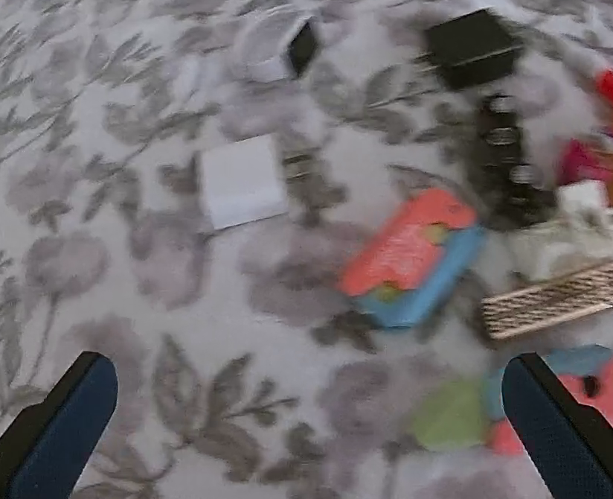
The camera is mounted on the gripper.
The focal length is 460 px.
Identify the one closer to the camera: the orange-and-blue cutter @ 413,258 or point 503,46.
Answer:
The orange-and-blue cutter @ 413,258.
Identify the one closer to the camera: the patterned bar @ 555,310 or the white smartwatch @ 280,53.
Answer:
The patterned bar.
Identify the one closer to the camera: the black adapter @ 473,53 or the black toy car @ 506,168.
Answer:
The black toy car.
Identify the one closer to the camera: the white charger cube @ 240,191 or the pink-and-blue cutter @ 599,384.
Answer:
The pink-and-blue cutter.
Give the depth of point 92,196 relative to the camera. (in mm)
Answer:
275 mm.
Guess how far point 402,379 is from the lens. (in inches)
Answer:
8.1 in.
